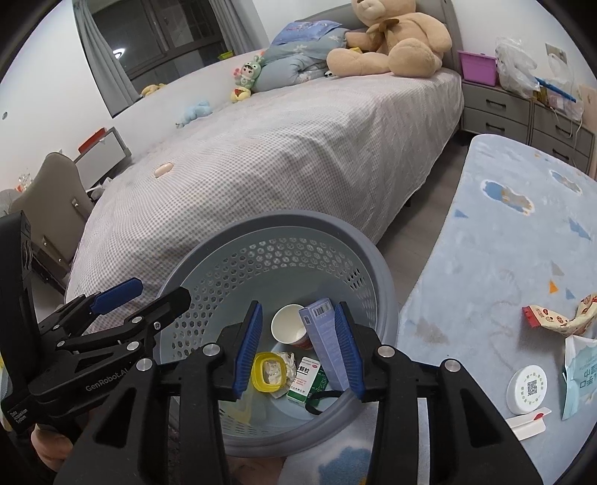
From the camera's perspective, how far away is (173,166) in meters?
0.456

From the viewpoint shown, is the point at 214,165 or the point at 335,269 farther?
the point at 214,165

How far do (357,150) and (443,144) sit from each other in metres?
0.659

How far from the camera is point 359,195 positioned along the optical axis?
1.659ft

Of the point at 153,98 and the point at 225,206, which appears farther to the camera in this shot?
the point at 153,98

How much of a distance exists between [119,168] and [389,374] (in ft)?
5.012

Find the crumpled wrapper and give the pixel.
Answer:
(556,317)

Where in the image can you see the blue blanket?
(504, 243)

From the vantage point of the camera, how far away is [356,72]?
0.837m

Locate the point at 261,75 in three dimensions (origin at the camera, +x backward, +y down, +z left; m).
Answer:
(-1.221, -1.192, 0.257)

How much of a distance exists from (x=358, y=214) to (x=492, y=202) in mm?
347

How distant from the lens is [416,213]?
2.660 feet

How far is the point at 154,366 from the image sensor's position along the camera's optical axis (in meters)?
0.065

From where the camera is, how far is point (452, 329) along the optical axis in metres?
0.142

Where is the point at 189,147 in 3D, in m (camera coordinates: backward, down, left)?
(-0.553, -0.293, 0.312)

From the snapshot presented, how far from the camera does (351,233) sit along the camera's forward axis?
0.215 m

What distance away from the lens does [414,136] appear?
595 millimetres

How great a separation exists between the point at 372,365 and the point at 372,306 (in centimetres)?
12.4

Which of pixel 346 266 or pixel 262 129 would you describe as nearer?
pixel 346 266
